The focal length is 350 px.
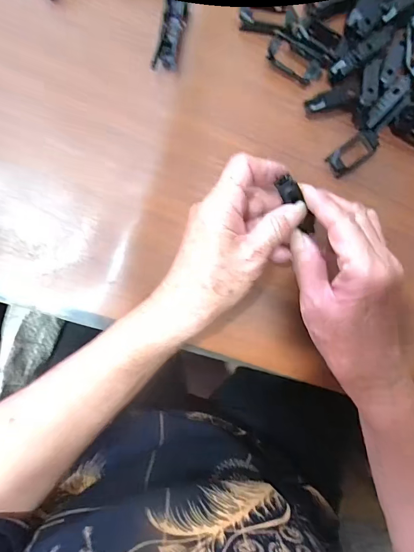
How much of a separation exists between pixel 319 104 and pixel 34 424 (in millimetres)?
319

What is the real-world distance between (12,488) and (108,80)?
0.305m

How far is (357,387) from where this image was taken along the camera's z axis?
23.6cm

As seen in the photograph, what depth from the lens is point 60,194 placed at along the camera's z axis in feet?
0.936

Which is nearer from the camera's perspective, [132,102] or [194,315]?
[194,315]

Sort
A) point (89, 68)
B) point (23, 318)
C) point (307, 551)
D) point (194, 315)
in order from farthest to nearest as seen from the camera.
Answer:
1. point (23, 318)
2. point (89, 68)
3. point (307, 551)
4. point (194, 315)

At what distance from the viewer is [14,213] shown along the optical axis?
0.279 metres

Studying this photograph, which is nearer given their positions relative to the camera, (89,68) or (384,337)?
(384,337)

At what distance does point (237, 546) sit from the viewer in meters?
0.253

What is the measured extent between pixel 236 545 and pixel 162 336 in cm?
16.5

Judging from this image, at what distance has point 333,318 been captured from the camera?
231 millimetres

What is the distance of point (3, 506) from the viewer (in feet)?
0.733

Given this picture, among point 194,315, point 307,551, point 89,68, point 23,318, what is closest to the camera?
point 194,315

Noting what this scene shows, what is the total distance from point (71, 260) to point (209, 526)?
23.0 centimetres

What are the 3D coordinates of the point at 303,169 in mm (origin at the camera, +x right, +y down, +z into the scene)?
(86, -95, 314)

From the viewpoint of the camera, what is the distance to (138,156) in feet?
0.957

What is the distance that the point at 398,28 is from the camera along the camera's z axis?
30.2cm

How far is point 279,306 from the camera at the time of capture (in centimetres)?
31.6

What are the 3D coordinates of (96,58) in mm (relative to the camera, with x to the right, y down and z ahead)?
(-90, -179, 289)

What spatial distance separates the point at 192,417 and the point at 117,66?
343 mm

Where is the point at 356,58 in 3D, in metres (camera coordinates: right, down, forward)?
(0.124, -0.181, 0.293)

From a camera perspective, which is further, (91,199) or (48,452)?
(91,199)

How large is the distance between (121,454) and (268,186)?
0.919 ft
